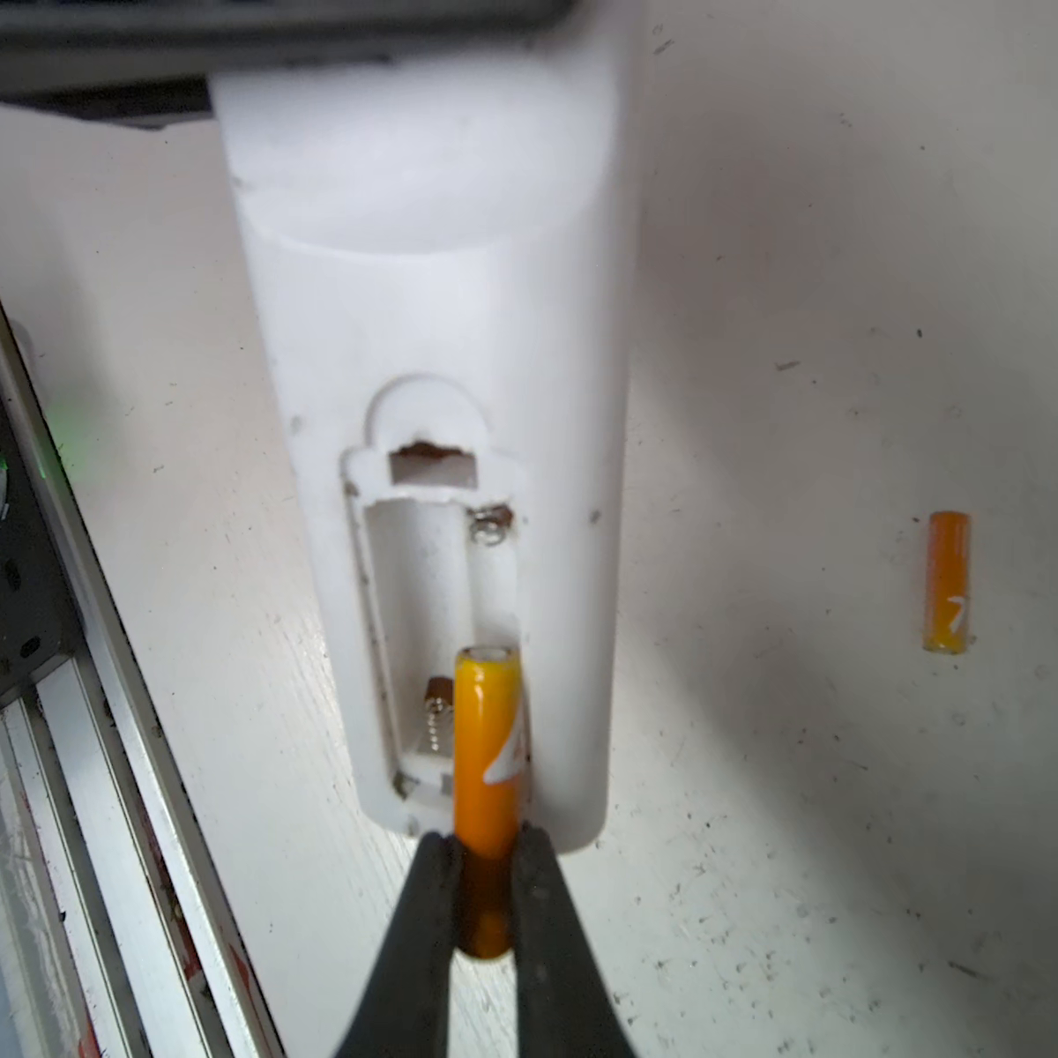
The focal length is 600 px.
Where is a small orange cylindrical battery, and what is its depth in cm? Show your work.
Pixel: (489, 733)
Edge pixels: (489, 647), (489, 957)
Size in the image = 957 − 647 = 310 px
True size ≈ 4.4 cm
Distance from the camera = focal length × true size / size in the image = 600 × 4.4 / 310 = 8.5 cm
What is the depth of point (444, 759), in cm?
10.3
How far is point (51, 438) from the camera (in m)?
0.307
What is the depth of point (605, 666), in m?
0.088
